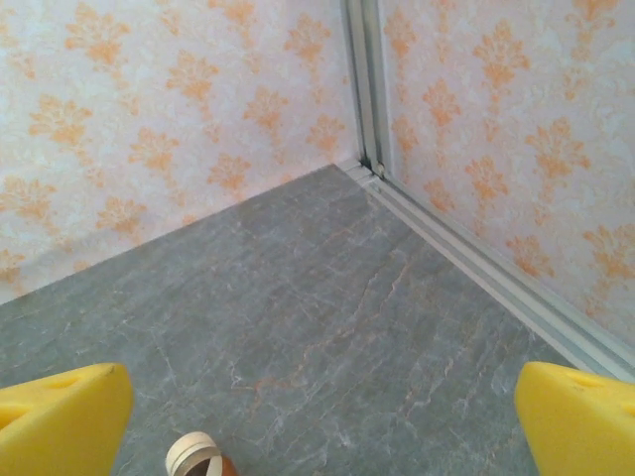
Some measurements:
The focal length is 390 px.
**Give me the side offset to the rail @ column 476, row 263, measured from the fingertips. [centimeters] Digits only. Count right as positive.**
14.8

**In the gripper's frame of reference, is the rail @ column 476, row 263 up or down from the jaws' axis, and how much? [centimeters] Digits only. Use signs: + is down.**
11.4

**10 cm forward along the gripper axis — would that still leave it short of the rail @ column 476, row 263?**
Yep

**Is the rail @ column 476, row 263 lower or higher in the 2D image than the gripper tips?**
Higher

